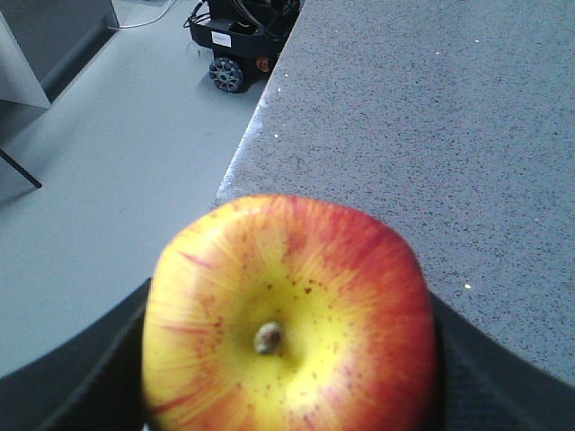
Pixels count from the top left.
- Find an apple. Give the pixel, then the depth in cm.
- (288, 315), 9.2 cm
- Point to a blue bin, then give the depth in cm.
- I can't find the blue bin in this picture.
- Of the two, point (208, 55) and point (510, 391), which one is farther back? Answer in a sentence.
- The farther one is point (208, 55).
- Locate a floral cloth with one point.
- This photo doesn't show any floral cloth.
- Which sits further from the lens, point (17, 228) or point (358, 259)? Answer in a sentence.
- The farther one is point (17, 228).
